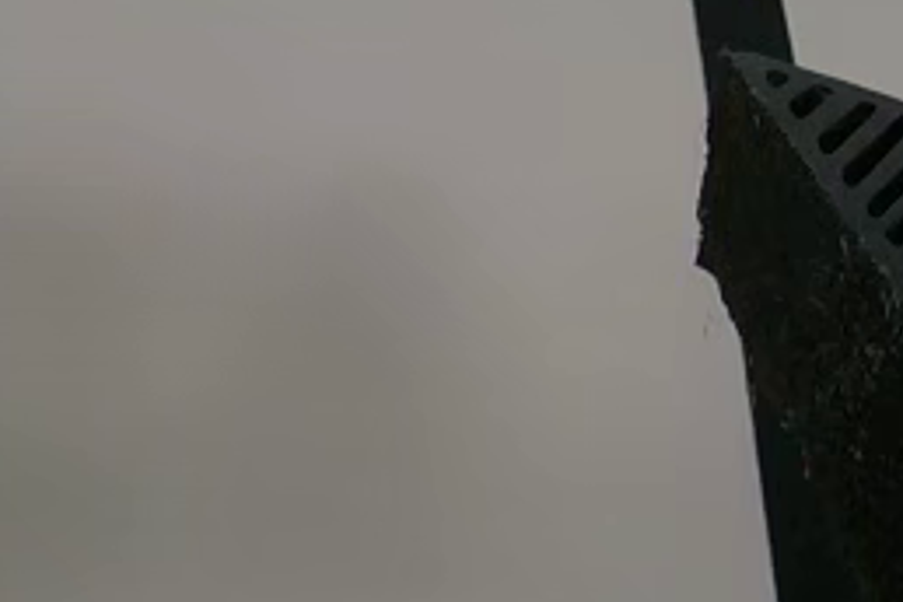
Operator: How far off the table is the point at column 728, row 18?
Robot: Approx. 0.0 cm
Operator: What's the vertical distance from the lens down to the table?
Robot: Approx. 28.2 cm
